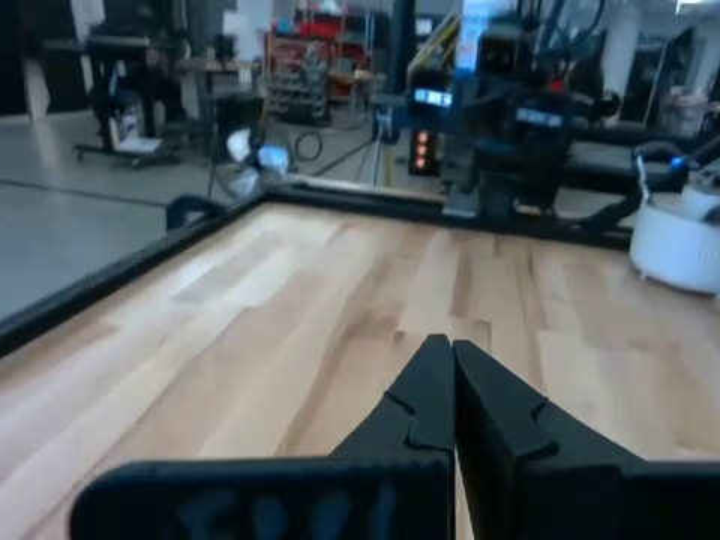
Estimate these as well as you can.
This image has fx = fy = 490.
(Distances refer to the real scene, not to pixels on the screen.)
[request] Can you measure point [282, 392] to point [425, 225]? Tell me briefly.
[reply] Best guess: 33.2 centimeters.
[request] Measure the straight-line distance from the pale tub located at [701, 242] to point [374, 432]. Tell me briefly.
[reply] It's about 51.2 centimeters.
[request] Which one is closer to the lens, point [425, 225] or point [32, 468], in this image? Tell me briefly.
[reply] Point [32, 468] is nearer the lens.
[request] How far is the pale tub located at [701, 242] from where the picture was taken? Tell me briefly.
[reply] That's 44.6 centimeters.
[request] Report the point-to-point distance between point [57, 428] and point [224, 284]. Tell me briefly.
[reply] They're about 18.4 centimeters apart.
[request] How far does point [374, 432] lie from the point of view of this shot? Tell me briefly.
[reply] Roughly 6.5 centimeters.
[request] Please verify whether the lens is less than 56 centimeters from point [57, 428].
[reply] yep
[request] Could you estimate how far point [288, 390] is from the camera? Tell me briefly.
[reply] 32.8 centimeters.
